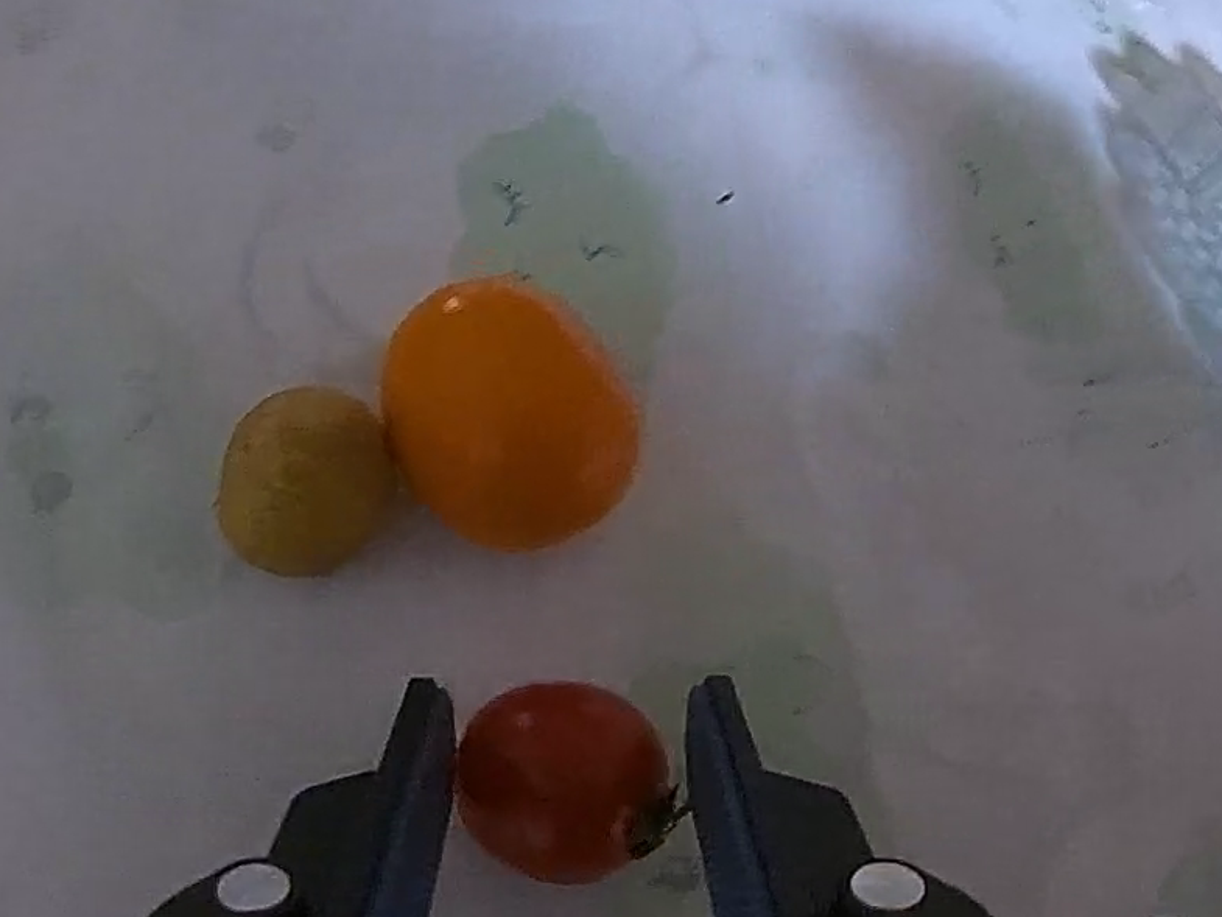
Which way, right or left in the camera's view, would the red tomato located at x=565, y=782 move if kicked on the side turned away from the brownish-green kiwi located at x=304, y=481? Left
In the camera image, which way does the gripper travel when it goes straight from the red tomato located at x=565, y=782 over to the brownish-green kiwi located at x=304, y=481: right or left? Left
